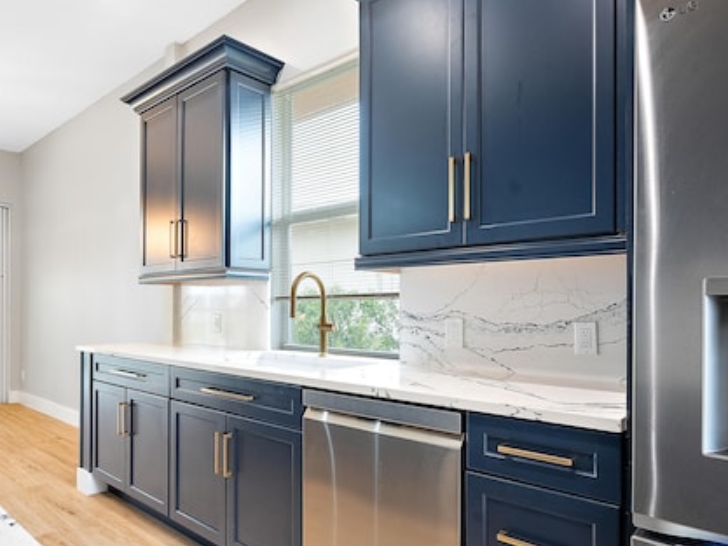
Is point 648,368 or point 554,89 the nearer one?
point 648,368

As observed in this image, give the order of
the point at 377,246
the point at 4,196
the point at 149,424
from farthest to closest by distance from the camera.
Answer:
the point at 4,196 > the point at 149,424 > the point at 377,246

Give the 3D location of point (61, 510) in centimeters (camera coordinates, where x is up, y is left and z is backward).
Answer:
(-138, 175, -282)

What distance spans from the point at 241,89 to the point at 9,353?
4.74 meters

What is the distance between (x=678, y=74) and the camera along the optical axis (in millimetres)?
1231

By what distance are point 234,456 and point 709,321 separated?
1.76 meters

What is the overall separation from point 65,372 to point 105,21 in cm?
327

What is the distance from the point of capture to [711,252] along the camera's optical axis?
1.17 metres

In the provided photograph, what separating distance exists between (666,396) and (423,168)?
1.11 meters

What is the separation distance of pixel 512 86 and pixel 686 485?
122 centimetres

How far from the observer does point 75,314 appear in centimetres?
481

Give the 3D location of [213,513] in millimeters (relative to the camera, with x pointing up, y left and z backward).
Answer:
(-1098, 686, -2297)

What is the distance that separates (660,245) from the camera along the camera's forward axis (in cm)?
123

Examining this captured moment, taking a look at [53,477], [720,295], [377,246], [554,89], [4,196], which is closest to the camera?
[720,295]

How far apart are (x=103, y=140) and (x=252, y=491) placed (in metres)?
3.70

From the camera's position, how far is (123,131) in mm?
4332

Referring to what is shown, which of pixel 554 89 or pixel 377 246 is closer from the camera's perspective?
pixel 554 89

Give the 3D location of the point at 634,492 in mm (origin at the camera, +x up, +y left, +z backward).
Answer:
(-490, -590, -1243)

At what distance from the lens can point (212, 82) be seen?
2920 mm

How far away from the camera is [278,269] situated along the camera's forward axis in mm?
3111

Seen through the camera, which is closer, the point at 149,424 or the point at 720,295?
the point at 720,295

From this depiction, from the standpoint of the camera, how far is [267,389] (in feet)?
6.83

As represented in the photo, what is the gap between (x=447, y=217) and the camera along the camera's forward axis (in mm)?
1931
